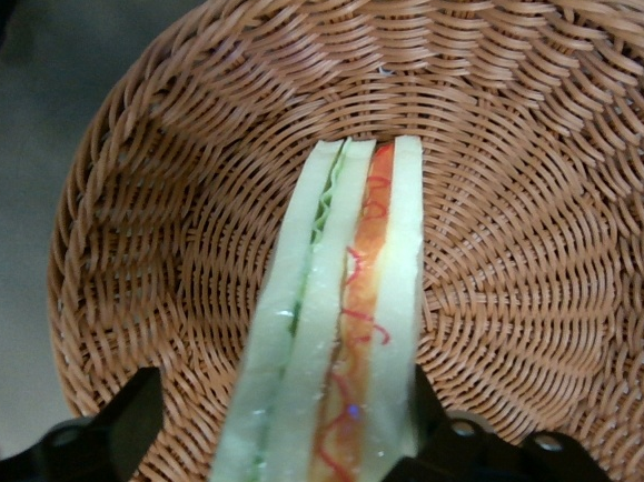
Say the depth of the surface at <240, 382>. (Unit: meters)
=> That's 0.139 m.
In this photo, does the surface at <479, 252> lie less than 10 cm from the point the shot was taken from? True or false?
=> False.
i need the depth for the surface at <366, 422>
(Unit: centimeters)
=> The surface at <366, 422> sits about 12.6 cm away.
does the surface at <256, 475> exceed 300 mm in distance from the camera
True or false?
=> False.
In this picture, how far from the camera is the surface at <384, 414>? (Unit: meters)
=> The camera is 0.127 m from the surface at <384, 414>.
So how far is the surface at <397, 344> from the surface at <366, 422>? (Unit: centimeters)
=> They're about 2.6 cm apart.
